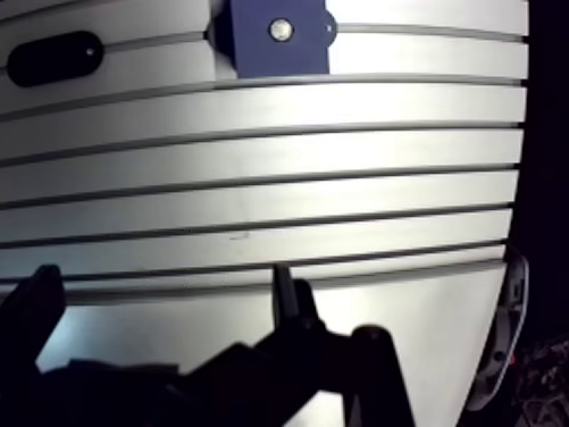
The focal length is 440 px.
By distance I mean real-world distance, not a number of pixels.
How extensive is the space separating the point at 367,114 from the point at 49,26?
328 millimetres

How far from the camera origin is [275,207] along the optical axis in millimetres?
455

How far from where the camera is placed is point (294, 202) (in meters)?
0.454

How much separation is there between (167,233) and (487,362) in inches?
19.59

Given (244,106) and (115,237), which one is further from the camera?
(115,237)

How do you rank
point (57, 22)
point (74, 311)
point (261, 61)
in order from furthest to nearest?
point (74, 311)
point (57, 22)
point (261, 61)

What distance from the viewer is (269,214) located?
17.96 inches

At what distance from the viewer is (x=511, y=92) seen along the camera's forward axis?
42.8 centimetres

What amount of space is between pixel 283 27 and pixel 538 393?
224.6cm

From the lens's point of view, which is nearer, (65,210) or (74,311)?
(65,210)

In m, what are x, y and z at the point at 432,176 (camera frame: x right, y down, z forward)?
(0.163, -0.041, 0.459)

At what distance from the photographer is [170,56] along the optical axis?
38.0cm

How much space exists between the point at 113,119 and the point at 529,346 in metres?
2.242

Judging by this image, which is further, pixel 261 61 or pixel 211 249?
pixel 211 249

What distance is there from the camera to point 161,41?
1.240 feet

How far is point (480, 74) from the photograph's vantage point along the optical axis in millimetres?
415

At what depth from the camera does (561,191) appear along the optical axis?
1627 mm

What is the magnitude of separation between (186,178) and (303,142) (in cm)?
12.3

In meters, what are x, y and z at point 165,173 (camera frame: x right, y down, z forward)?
(-0.119, -0.041, 0.426)

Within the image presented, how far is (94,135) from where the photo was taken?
1.313 feet

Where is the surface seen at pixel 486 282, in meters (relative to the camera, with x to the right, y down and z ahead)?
(0.262, 0.086, 0.514)

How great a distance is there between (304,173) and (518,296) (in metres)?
0.343

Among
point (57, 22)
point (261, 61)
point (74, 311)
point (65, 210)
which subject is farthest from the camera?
point (74, 311)
